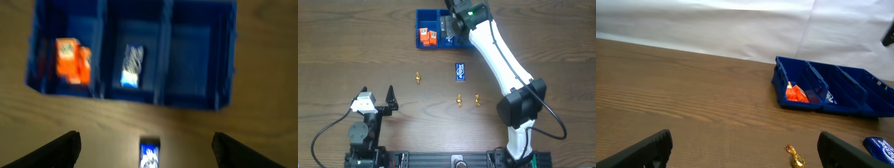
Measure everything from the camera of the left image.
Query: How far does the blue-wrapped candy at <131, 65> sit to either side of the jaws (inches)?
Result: For the blue-wrapped candy at <131, 65>: 1.4 inches to the left.
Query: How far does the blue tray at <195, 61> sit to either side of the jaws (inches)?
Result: For the blue tray at <195, 61>: 3.5 inches to the right.
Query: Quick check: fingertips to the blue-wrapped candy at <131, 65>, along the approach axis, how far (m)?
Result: About 0.191 meters along the axis.
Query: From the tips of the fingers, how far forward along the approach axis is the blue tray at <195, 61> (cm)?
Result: 21.2 centimeters more.
